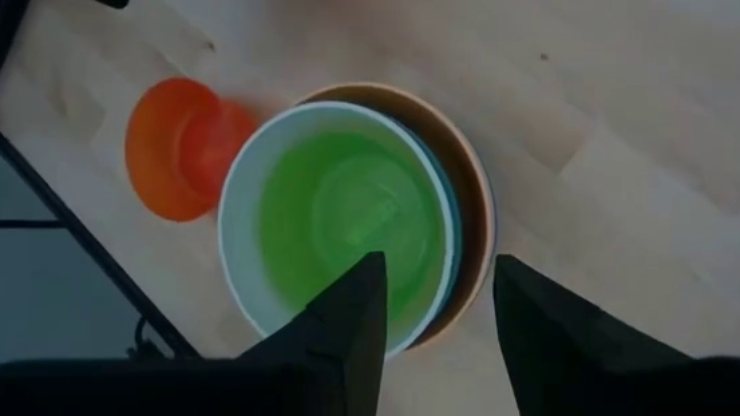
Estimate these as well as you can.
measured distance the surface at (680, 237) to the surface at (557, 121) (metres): 0.109
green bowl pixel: (351, 210)
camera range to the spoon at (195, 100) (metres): No spoon in view.
